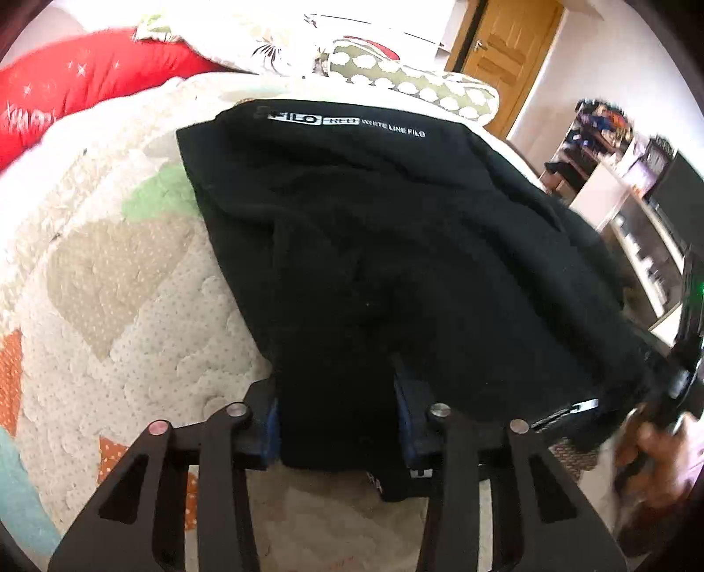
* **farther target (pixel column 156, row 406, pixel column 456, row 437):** pixel column 156, row 406
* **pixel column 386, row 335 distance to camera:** 125 mm
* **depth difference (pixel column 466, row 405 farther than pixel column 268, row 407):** 29 mm
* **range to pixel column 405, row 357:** 121 mm
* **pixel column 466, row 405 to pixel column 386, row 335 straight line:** 53 mm
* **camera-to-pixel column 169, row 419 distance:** 94 mm
